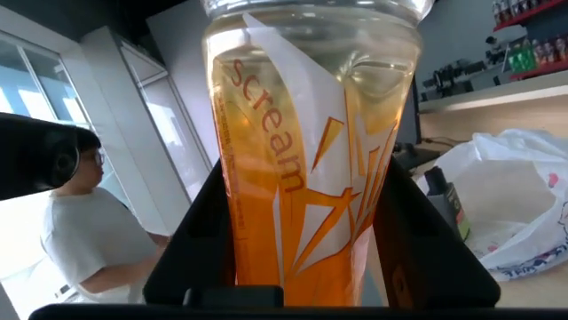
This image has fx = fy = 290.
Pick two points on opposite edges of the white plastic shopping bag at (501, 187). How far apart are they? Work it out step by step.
Physical span ≈ 21.0 cm
Opposite edges: (501, 133), (501, 280)
Span in the image = 280 - 133 = 147 px
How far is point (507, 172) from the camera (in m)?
0.504
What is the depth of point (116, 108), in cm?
232.9
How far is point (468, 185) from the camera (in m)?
0.568
